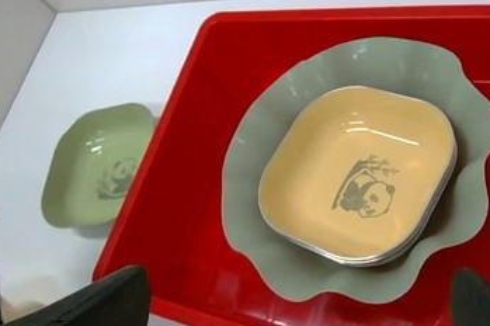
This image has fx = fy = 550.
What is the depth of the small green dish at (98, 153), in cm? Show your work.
Actual size: about 14.6 cm
Edge pixels: (67, 227), (119, 105)
Size in the image = sqrt((119 - 67)^2 + (227 - 105)^2) = 133 px
Distance from the camera = focal length * actual size / size in the image = 550 * 14.6 / 133 = 60.4 cm
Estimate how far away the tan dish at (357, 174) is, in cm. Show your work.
Actual size: about 14.3 cm
Edge pixels: (317, 251), (397, 94)
Size in the image = sqrt((397 - 317)^2 + (251 - 94)^2) = 176 px
Distance from the camera = focal length * actual size / size in the image = 550 * 14.3 / 176 = 44.7 cm
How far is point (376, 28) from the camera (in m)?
0.463
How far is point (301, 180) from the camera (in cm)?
46.7
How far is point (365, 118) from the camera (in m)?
0.464
